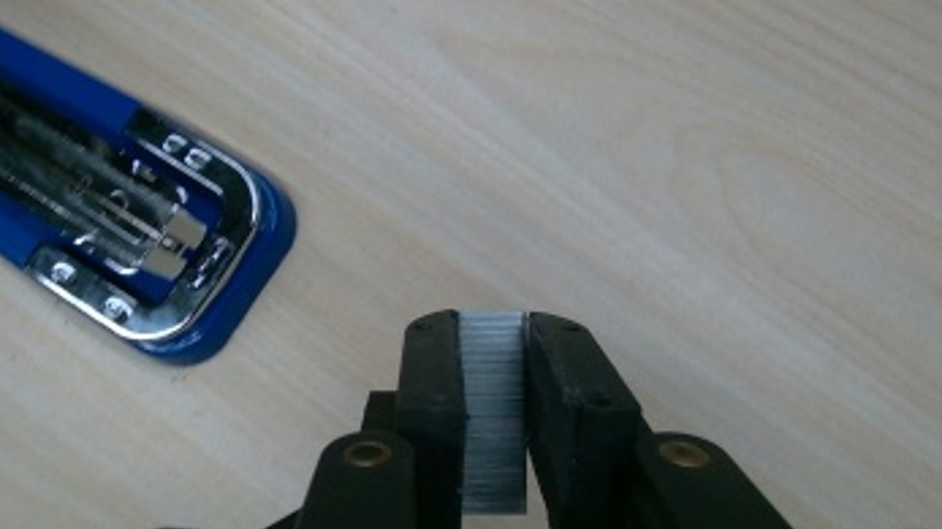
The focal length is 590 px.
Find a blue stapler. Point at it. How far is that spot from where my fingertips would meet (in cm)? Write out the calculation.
Where the fingertips would meet: pixel (487, 370), depth ≈ 11.2 cm
Blue stapler: pixel (145, 223), depth ≈ 15.2 cm
Ahead = object depth − fingertip depth = 15.2 − 11.2 = 4.0 cm
Right of the fingertips ≈ -8.6 cm
Down from the fingertips ≈ -3.5 cm
Distance = √(ahead² + right² + down²) = √(4.0² + (-8.6)² + (-3.5)²) = 10.1 cm
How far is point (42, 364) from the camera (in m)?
0.16
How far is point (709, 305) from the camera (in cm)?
15.9
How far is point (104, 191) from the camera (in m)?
0.15
